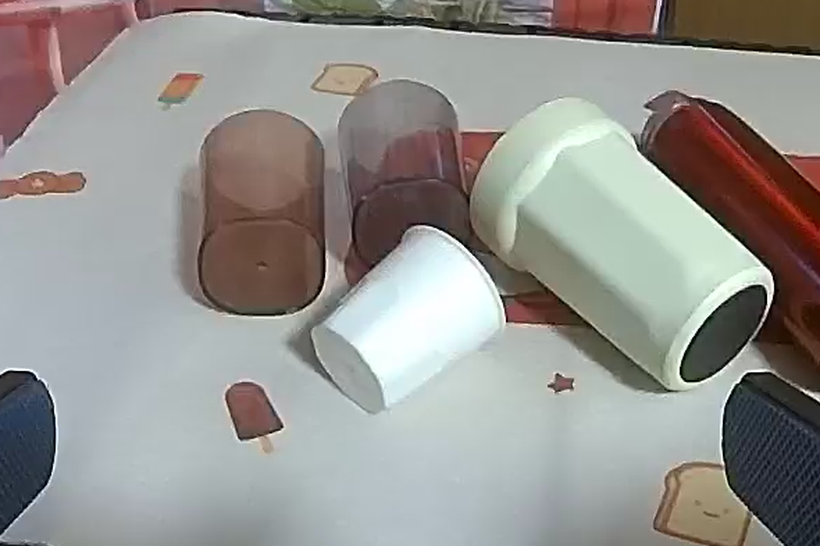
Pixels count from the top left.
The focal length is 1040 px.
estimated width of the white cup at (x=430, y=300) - 0.056 metres
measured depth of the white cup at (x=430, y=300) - 0.446 metres
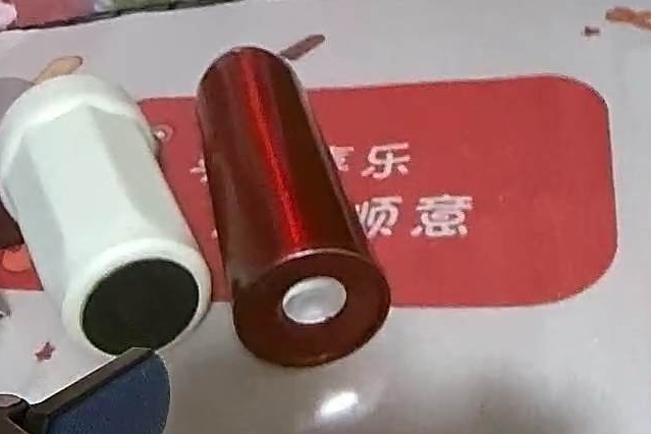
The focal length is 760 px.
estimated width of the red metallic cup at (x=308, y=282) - 0.057 metres
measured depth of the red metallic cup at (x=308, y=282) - 0.286 metres
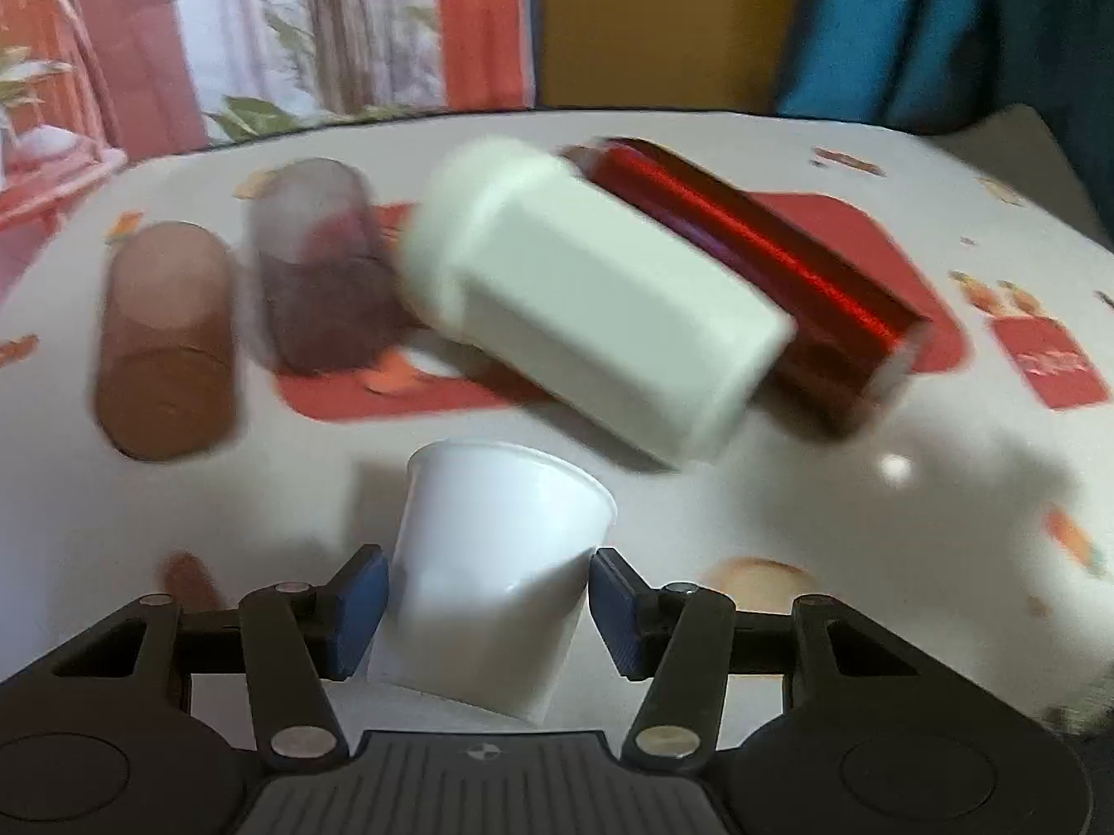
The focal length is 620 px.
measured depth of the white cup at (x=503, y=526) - 0.134 metres
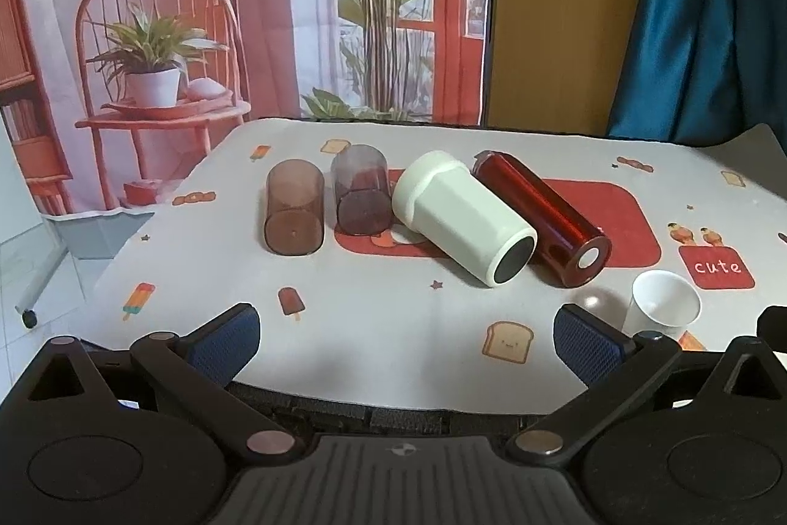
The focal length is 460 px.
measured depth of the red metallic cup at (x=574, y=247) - 0.409 metres
